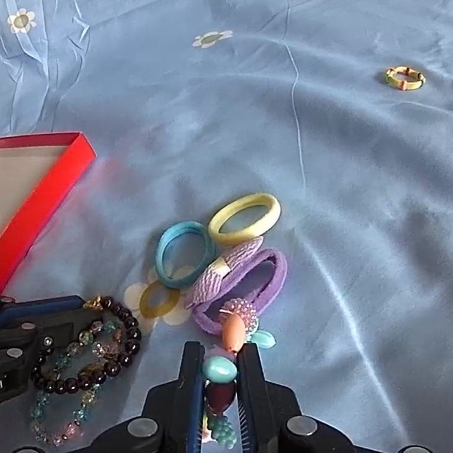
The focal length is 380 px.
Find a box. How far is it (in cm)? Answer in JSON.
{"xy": [17, 176], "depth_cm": 34.4}
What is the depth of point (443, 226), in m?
0.155
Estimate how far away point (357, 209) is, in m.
0.182
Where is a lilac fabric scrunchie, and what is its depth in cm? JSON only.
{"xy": [240, 262], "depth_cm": 17.2}
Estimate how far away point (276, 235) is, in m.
0.187
